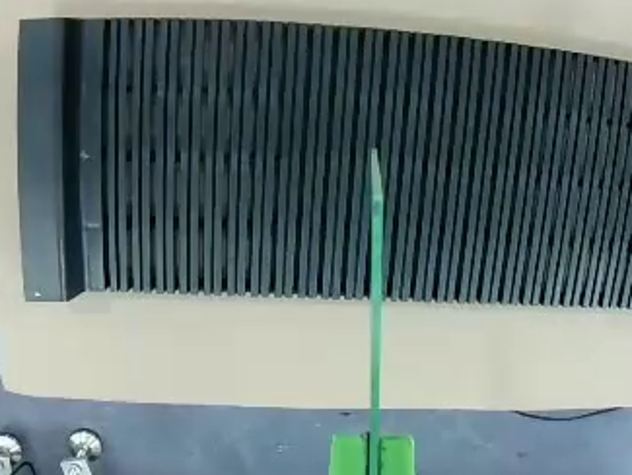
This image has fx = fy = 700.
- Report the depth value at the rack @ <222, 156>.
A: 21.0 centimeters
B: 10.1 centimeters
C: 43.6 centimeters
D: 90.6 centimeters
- C
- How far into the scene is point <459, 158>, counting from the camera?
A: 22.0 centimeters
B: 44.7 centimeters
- B
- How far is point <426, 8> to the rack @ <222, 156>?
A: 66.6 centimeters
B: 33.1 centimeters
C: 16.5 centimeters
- C
